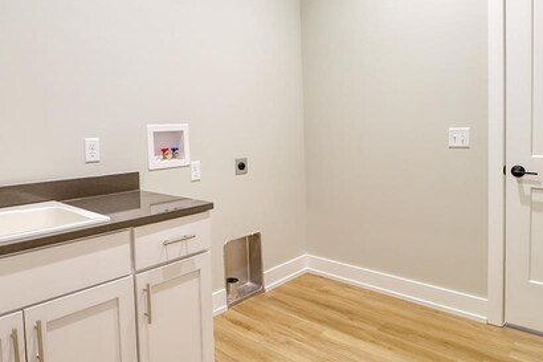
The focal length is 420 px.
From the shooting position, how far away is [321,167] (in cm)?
325

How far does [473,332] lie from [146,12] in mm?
2511

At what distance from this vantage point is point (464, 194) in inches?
103

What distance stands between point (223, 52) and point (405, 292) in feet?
6.48

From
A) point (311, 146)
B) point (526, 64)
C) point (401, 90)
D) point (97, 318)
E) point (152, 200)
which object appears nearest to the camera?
point (97, 318)

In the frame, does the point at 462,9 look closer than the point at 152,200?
No

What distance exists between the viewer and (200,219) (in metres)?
1.81

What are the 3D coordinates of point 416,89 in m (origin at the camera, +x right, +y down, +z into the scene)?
(0.90, -0.58, 2.70)

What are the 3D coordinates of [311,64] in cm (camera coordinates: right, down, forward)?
(30, -88, 318)

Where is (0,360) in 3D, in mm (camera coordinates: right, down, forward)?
(-808, 531, 1244)

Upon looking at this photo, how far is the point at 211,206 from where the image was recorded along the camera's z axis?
1827 millimetres

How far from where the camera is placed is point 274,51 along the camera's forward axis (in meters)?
2.99

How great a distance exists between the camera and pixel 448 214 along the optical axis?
2696 millimetres

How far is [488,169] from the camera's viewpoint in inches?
98.4

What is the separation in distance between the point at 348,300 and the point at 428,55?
1.66 m

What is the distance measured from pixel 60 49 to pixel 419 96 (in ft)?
6.78

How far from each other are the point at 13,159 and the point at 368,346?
1.97 m

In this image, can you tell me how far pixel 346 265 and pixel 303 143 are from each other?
96cm

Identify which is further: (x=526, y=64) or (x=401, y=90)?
(x=401, y=90)

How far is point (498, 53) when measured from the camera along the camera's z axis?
2361 millimetres

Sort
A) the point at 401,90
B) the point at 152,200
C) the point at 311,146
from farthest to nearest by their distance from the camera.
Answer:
the point at 311,146 → the point at 401,90 → the point at 152,200

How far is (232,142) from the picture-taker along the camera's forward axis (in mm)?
2721
